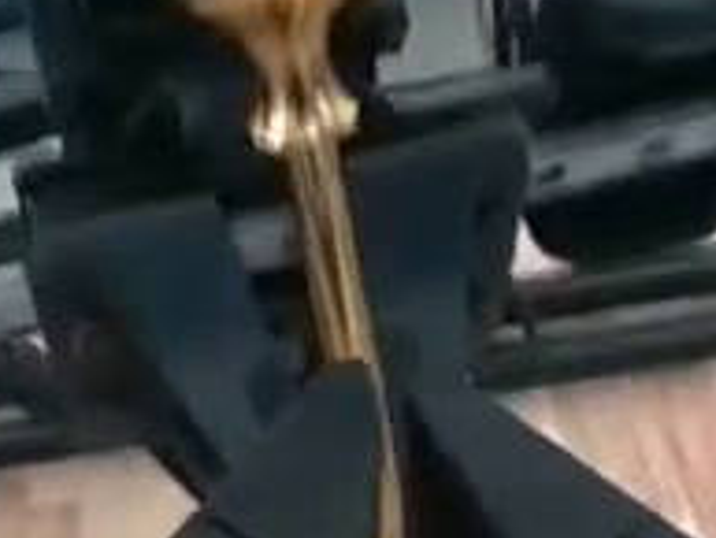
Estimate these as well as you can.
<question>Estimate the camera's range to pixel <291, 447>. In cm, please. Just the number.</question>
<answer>8.5</answer>
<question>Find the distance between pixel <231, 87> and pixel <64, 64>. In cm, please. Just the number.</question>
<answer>2.7</answer>
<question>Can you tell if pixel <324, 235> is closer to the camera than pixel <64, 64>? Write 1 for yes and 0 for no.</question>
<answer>1</answer>
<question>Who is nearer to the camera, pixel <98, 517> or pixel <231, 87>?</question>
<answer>pixel <231, 87></answer>
